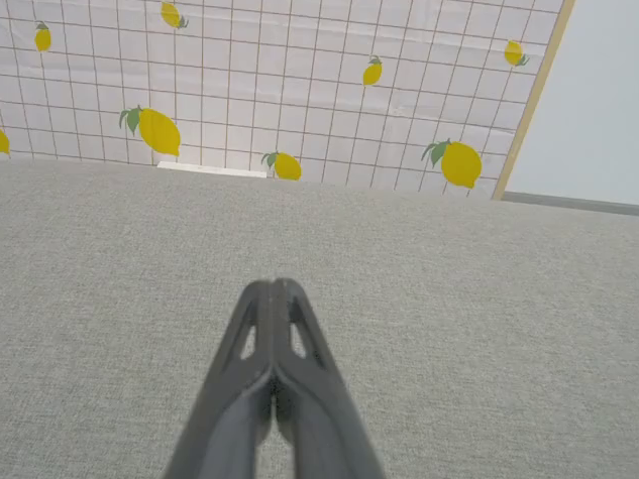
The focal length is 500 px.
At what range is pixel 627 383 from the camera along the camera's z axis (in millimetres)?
293

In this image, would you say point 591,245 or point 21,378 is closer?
point 21,378

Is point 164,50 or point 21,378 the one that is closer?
point 21,378

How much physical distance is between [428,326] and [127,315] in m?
0.179

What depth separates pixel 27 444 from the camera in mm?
201

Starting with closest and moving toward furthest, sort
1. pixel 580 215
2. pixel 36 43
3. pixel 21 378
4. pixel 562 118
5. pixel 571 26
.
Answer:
pixel 21 378
pixel 580 215
pixel 36 43
pixel 571 26
pixel 562 118

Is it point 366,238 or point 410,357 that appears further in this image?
point 366,238

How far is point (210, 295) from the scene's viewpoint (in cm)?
30.2

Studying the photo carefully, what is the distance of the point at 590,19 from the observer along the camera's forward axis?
1050 millimetres

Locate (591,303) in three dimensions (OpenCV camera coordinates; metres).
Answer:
(0.180, 0.043, 0.356)

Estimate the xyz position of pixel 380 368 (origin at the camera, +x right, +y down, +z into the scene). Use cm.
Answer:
(3.1, 6.9, 27.1)

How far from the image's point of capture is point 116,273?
309 millimetres

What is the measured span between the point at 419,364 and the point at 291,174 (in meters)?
0.765

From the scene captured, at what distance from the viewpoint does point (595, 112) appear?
115.4cm

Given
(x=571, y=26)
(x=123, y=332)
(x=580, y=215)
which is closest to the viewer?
(x=123, y=332)

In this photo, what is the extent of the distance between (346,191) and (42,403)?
12.58 inches

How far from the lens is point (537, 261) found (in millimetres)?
394

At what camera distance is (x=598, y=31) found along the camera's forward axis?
1.064 metres

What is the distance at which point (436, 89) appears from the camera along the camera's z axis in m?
0.931

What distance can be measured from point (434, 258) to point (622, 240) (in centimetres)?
18.6

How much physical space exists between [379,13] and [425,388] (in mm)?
752

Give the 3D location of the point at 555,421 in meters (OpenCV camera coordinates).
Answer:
(0.117, 0.091, 0.261)

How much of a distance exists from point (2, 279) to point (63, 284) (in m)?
0.040
